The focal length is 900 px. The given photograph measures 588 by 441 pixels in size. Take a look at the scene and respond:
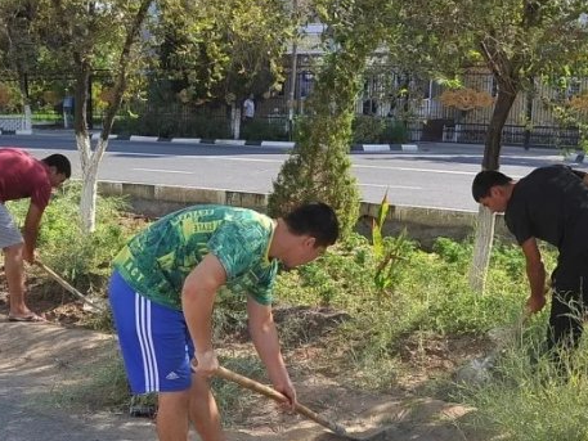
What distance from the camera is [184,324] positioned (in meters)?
3.62

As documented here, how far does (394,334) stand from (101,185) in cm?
725

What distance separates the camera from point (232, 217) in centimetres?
340

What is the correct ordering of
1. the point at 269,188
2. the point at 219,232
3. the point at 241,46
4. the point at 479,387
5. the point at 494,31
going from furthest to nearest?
the point at 269,188
the point at 241,46
the point at 494,31
the point at 479,387
the point at 219,232

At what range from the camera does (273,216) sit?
29.3 feet

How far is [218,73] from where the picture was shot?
864 centimetres

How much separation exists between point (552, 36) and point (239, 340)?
2756 mm

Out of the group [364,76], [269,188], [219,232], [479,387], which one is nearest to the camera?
[219,232]

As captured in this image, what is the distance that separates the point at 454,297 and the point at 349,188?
8.75 feet

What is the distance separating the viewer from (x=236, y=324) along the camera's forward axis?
20.5 feet

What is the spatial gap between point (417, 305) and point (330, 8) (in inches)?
79.8

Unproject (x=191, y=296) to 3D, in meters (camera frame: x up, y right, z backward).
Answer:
(-0.27, -0.36, -3.16)

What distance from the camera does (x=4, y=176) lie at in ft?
21.9

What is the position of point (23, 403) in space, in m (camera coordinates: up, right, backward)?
(-1.02, -1.52, -4.99)

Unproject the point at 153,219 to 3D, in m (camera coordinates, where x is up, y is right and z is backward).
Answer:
(0.01, -1.70, -10.93)

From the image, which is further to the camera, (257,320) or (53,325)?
(53,325)

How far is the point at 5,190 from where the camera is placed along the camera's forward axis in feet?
22.0

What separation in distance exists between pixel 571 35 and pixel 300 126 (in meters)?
3.56

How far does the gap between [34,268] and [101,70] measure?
1.96 meters

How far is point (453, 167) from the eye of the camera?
19.1 m

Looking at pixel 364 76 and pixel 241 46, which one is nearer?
pixel 364 76

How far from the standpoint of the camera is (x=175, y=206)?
11405 millimetres

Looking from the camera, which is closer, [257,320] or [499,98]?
[257,320]
